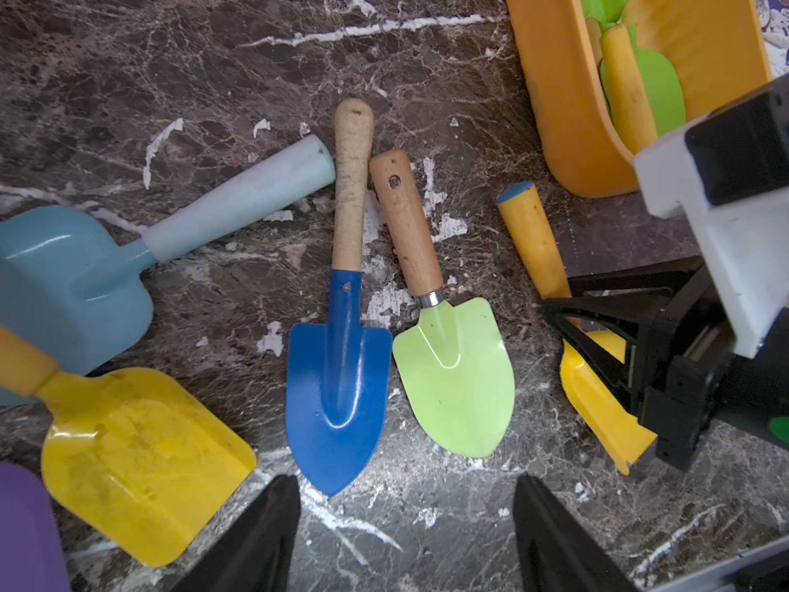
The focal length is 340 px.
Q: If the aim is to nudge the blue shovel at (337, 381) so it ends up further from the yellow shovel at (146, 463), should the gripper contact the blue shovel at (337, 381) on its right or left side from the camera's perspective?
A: Left
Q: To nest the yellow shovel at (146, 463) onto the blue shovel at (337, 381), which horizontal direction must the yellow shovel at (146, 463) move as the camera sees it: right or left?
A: Right
